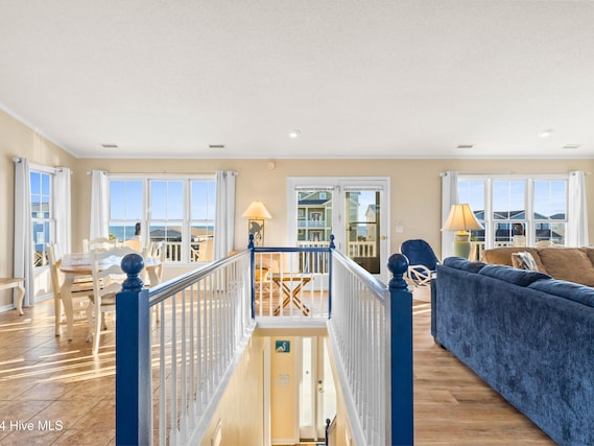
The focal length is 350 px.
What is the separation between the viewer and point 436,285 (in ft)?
11.1

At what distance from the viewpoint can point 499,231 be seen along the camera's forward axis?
20.5 ft

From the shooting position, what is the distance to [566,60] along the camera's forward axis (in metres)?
3.52

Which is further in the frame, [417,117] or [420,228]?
[420,228]

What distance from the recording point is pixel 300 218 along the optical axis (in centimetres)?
616

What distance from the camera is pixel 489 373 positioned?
2437 mm

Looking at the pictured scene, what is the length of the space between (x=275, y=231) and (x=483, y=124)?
356 centimetres

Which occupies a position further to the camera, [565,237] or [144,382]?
[565,237]

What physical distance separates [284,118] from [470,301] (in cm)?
329

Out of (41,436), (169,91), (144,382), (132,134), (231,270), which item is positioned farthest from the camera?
(132,134)

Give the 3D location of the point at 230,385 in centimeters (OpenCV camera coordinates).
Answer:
(-49, 120, 261)

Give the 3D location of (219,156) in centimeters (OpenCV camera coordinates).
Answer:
(-133, -115, 612)

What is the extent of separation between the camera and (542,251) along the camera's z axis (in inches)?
158

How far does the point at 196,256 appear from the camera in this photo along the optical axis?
6.27 m

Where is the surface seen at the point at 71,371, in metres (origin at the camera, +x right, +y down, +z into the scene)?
(-1.78, 1.17, 2.83)

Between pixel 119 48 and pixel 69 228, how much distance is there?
3.56 metres

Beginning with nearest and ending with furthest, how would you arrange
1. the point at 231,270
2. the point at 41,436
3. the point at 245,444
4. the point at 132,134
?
the point at 41,436 → the point at 231,270 → the point at 245,444 → the point at 132,134

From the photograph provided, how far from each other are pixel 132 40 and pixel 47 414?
120 inches

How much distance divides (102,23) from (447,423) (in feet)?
13.2

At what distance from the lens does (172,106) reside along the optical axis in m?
4.52

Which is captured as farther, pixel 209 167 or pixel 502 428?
pixel 209 167

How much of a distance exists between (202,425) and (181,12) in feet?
10.00

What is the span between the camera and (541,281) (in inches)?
83.3
